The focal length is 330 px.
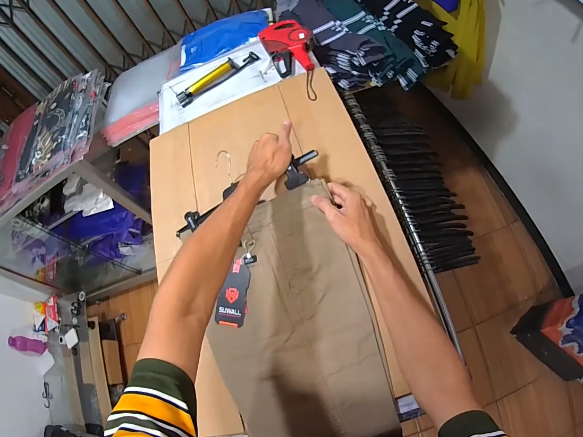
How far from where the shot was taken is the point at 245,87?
0.826 m

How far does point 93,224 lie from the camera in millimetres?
1268

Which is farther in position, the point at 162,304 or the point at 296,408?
the point at 296,408

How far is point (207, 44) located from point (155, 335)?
3.272 feet

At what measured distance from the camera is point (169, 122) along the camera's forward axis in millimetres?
843

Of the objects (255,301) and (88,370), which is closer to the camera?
(255,301)

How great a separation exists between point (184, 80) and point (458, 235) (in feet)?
2.953

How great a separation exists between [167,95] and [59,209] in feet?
2.326

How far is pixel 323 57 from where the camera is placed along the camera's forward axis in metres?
0.864

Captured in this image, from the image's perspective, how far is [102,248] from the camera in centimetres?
139.4

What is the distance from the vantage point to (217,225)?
1.353 ft

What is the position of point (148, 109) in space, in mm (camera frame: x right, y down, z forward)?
(-480, -365, 975)

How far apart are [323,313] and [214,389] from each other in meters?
0.252

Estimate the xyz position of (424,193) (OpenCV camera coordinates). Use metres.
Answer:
(0.374, -0.072, 0.868)

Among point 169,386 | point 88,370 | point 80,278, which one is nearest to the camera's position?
point 169,386

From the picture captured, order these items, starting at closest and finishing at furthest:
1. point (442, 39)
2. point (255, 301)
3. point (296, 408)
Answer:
point (296, 408)
point (255, 301)
point (442, 39)

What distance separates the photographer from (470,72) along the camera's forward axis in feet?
3.972

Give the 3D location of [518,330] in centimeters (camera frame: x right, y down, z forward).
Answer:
(105.0, 51.9, 118.1)

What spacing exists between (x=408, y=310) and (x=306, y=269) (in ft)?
0.663

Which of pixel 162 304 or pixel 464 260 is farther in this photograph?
pixel 464 260

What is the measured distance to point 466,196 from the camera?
150.0 centimetres

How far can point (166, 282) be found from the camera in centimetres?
34.3

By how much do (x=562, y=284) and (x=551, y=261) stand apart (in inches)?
5.38
